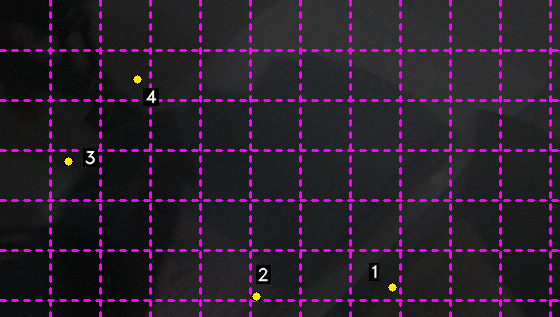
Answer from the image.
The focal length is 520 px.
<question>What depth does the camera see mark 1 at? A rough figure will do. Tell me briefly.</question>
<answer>About 14cm.</answer>
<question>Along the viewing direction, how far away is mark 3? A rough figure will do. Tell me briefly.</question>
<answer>Looks like 28cm.</answer>
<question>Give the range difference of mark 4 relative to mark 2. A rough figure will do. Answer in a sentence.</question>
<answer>I'd say 8cm.</answer>
